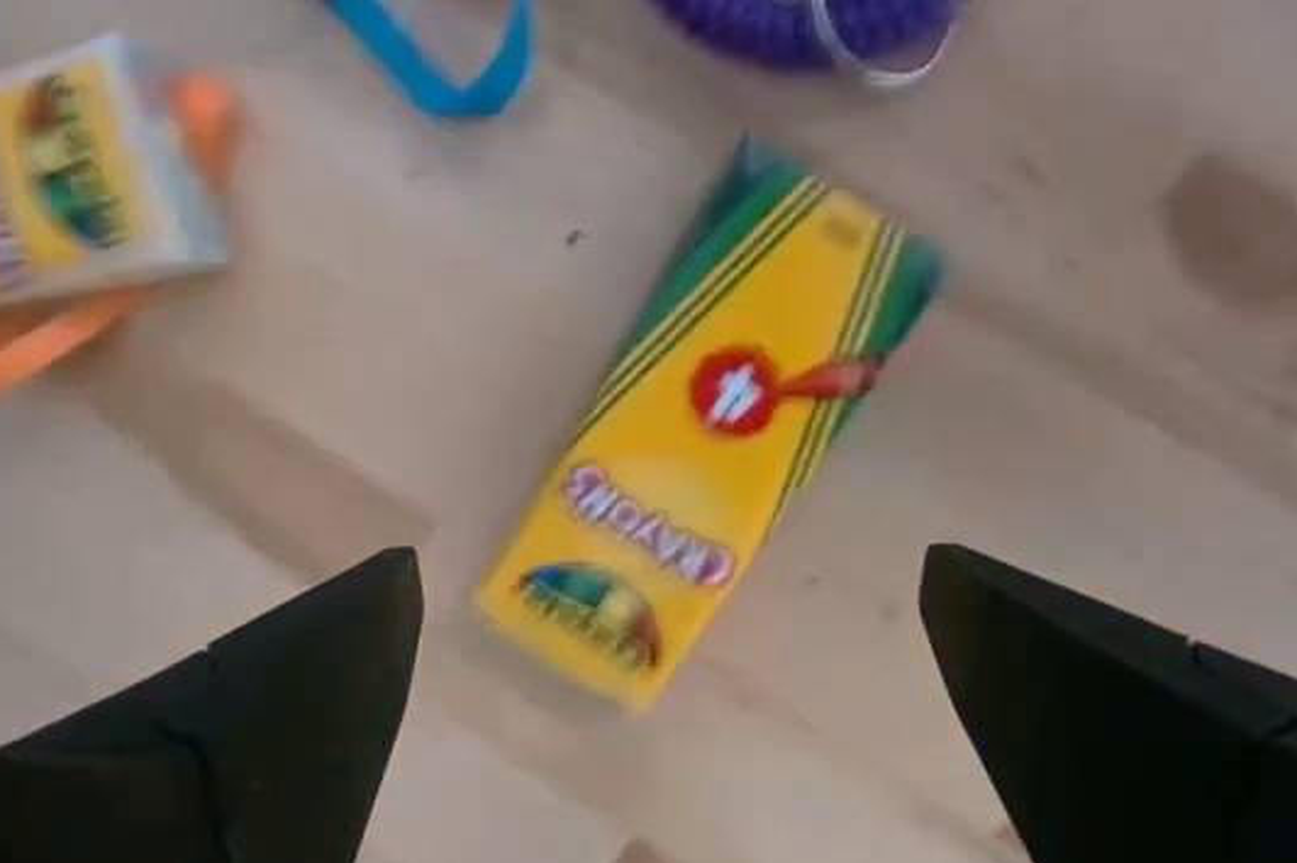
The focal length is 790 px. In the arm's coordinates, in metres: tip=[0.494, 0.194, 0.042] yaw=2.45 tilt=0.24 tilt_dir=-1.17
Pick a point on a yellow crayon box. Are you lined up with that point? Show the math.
Yellow crayon box: pixel (800, 281)
Where the gripper would land: (710, 506)
Offset right in the picture ≈ 0.013 m
Offset up in the picture ≈ 0.038 m
Picture right, in the arm's axes = (cos(yaw), sin(yaw)) = (cos(2.45), sin(2.45)) = (-0.770, 0.638)
Picture up, in the arm's axes = (-sin(yaw), cos(yaw)) = (-0.638, -0.770)
Move = offset right × picture right + offset up × picture up = 0.013 × (-0.770, 0.638) + 0.038 × (-0.638, -0.770) = (-0.034, -0.021) m
Goal = tip + move = (0.494, 0.194) + (-0.034, -0.021) = (0.460, 0.173) m
Length of the move = √((-0.034)² + (-0.021)²) = 0.040 m
Lined up (within 0.02 m)? 0.040 ≥ 0.02, so no
